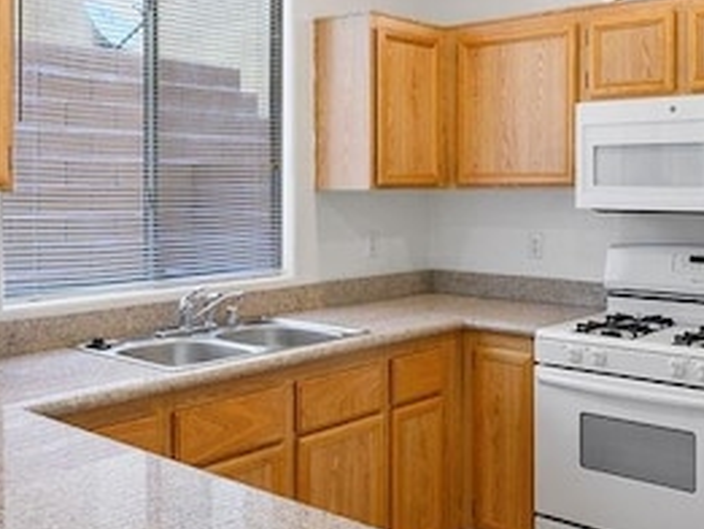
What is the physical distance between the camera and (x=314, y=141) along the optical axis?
12.6 ft

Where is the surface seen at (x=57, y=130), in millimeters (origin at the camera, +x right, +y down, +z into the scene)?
(-1027, -474, 3023)

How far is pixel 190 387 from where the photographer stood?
258cm

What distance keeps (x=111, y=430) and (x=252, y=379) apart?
20.0 inches

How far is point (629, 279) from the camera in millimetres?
3576

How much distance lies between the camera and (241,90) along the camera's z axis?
12.0 ft

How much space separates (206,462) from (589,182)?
71.1 inches

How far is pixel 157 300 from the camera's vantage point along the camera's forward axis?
3.27 m

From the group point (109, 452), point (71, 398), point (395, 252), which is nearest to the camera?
point (109, 452)

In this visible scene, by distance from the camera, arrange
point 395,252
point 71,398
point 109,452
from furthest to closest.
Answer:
point 395,252 > point 71,398 > point 109,452

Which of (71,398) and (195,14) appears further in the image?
(195,14)

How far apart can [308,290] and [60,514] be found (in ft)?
7.74

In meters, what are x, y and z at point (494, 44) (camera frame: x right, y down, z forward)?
(0.63, -0.98, 3.74)

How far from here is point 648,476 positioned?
298 cm

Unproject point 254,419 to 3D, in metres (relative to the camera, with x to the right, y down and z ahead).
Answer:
(-0.30, 0.48, 2.80)

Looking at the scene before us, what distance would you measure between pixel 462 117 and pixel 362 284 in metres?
0.90

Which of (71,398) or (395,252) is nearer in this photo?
(71,398)

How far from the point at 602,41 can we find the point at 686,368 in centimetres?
135

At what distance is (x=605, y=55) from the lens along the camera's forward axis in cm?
338

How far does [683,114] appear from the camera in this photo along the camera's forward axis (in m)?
3.10

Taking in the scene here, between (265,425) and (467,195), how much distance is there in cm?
187

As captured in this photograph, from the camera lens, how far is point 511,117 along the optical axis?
3.73 m

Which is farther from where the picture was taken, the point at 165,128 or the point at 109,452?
the point at 165,128
